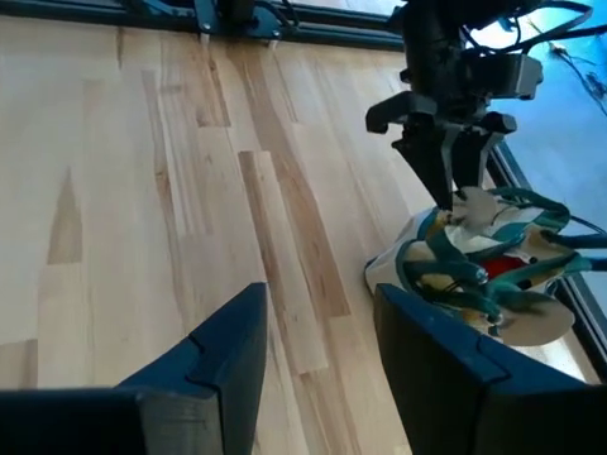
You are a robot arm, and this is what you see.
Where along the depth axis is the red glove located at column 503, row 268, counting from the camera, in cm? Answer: Looks like 41.0 centimetres.
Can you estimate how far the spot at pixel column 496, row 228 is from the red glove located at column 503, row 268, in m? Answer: They're about 0.041 metres apart.
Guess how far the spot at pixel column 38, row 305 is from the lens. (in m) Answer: The spot at pixel column 38, row 305 sits about 0.361 metres away.
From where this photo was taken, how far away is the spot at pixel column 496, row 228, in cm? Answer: Roughly 42.0 centimetres from the viewpoint.
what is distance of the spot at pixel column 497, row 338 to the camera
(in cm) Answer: The spot at pixel column 497, row 338 sits about 40.2 centimetres away.
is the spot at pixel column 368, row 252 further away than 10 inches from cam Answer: yes
